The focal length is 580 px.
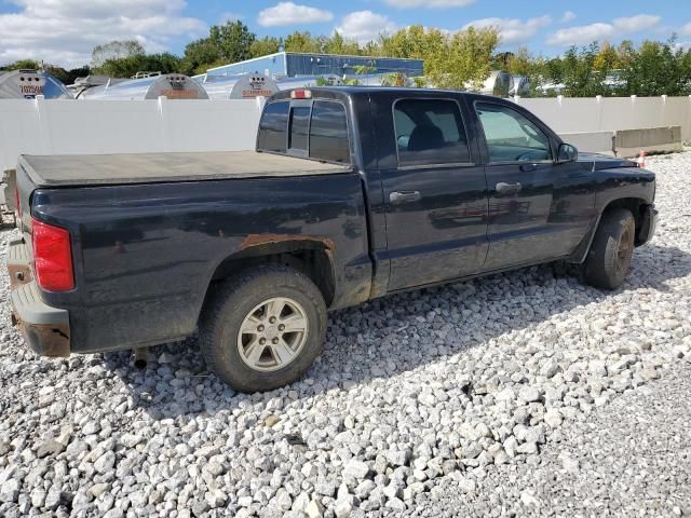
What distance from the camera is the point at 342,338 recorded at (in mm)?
4516

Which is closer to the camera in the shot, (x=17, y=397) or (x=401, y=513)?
(x=401, y=513)

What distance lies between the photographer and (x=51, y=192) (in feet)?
9.32

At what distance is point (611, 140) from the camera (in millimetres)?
15859

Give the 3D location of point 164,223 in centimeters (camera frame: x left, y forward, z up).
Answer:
(96, 308, 19)

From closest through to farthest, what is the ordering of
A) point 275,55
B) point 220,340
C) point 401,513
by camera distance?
point 401,513 < point 220,340 < point 275,55

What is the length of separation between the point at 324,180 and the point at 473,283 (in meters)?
2.53

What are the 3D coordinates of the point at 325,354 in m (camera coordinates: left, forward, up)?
(0.15, 4.27, -0.71)

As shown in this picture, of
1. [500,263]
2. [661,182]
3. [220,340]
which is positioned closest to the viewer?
[220,340]

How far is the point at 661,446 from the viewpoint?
314 centimetres

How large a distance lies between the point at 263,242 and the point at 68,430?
5.08 ft

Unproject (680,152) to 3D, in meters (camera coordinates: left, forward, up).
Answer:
(-10.33, 17.81, 3.28)

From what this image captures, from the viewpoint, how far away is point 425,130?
4.30 meters

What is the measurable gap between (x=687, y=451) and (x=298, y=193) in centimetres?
259

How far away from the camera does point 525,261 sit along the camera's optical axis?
16.2 ft

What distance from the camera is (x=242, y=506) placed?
2.77 meters

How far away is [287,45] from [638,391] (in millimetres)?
71522

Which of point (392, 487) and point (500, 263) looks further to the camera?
point (500, 263)

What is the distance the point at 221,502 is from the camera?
279 centimetres

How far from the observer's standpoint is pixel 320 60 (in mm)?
36594

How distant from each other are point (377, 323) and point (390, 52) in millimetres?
54895

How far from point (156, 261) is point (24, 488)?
1.29 meters

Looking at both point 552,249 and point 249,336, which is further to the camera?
point 552,249
